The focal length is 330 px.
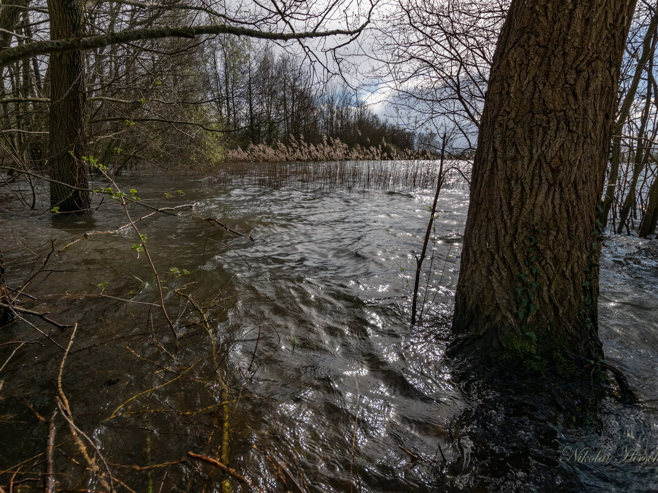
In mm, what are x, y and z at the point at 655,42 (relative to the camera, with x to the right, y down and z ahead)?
(4568, -2852, 4792)

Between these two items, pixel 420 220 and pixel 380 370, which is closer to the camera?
pixel 380 370

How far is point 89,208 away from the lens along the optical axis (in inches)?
235

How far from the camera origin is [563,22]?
1.74 metres

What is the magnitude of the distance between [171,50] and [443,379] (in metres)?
6.16

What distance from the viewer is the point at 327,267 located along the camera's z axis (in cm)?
417

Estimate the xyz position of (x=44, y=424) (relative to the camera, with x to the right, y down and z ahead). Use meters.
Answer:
(-1.42, 0.89, 1.61)

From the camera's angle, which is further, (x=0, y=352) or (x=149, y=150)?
(x=149, y=150)

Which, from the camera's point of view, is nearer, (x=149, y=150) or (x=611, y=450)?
(x=611, y=450)

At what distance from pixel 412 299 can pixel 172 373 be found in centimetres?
201

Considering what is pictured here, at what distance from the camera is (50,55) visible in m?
5.02

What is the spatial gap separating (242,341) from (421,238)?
3.97 meters

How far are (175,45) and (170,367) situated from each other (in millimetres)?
6627

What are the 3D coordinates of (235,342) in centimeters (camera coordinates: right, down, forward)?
(-69, 72, 244)

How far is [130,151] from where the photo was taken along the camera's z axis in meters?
11.1

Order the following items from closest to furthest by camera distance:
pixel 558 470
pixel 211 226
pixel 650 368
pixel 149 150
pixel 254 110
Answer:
pixel 558 470 < pixel 650 368 < pixel 211 226 < pixel 149 150 < pixel 254 110

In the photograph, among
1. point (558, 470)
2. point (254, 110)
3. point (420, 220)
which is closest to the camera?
point (558, 470)

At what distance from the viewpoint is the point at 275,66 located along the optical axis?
42.6 ft

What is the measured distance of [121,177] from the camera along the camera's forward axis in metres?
13.1

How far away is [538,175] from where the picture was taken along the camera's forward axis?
1.89 m

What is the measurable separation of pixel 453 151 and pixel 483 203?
6.15 ft

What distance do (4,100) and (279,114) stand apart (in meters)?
4.00

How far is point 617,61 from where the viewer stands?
1.80 meters
